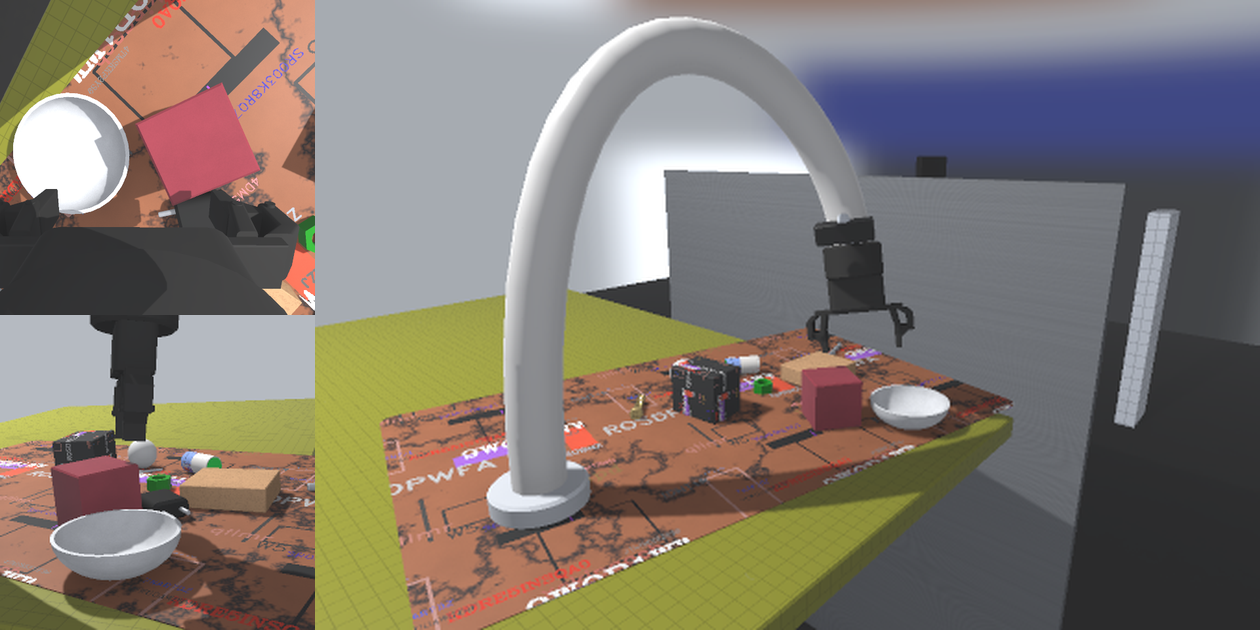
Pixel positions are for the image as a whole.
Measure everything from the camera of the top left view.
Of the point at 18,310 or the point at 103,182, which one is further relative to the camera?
the point at 103,182

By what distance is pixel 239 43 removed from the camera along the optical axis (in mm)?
210

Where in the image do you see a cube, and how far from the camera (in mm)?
[198,145], 162 mm

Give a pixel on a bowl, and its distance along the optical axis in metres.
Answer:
[71,152], 0.224 metres

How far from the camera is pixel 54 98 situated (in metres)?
0.194

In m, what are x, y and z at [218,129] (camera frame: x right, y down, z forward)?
(0.037, -0.018, 0.160)

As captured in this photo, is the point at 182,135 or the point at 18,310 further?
the point at 182,135

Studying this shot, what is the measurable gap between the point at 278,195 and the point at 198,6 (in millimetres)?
167

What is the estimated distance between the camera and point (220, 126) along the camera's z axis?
0.525ft

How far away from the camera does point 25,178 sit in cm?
20.5

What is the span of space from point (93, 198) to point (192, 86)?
4.94 inches

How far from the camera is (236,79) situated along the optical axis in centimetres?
21.3

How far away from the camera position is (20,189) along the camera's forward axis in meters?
0.235

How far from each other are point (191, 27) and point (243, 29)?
4.0 cm

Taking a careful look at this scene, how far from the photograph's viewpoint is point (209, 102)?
0.521ft

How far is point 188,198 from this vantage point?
16.6cm

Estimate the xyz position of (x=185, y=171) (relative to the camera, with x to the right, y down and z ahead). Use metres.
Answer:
(0.018, 0.009, 0.164)

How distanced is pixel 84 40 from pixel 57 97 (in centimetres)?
6.2

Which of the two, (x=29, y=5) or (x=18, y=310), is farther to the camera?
(x=29, y=5)
